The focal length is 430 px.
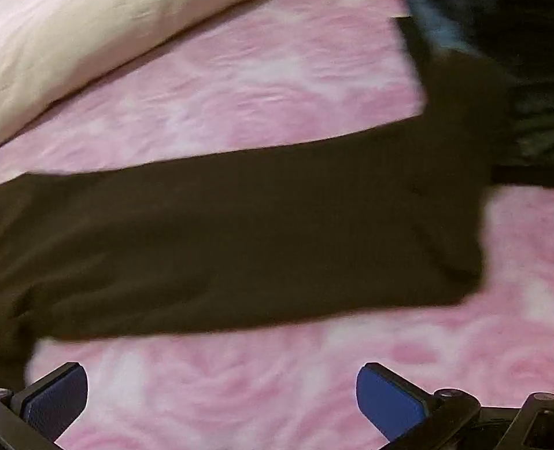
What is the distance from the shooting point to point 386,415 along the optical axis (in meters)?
0.107

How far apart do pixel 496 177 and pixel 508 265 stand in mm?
60

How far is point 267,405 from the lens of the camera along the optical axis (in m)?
0.194

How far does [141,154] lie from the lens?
324 mm

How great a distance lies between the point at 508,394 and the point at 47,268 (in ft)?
0.968

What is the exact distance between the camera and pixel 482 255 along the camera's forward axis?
213 millimetres

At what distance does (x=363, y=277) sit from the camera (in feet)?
0.724

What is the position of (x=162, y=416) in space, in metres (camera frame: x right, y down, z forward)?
(-0.057, 0.097, 0.200)

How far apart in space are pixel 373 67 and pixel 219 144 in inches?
5.33

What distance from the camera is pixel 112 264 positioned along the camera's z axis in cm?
26.5

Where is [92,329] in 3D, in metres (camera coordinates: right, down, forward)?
(-0.111, 0.062, 0.240)

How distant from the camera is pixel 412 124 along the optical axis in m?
0.270

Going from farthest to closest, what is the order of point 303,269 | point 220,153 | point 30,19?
point 30,19 → point 220,153 → point 303,269

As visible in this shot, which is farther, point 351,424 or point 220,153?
point 220,153

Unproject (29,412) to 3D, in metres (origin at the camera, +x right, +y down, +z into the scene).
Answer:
(-0.057, 0.043, 0.081)

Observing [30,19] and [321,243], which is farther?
[30,19]

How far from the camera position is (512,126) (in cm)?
23.9

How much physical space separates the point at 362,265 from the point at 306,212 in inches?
1.91

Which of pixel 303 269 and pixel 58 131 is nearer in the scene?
pixel 303 269

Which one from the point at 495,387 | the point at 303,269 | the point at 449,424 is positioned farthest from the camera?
the point at 303,269

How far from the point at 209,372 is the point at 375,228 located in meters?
0.118

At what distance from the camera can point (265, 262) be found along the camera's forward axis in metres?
0.240

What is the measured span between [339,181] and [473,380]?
0.137 metres
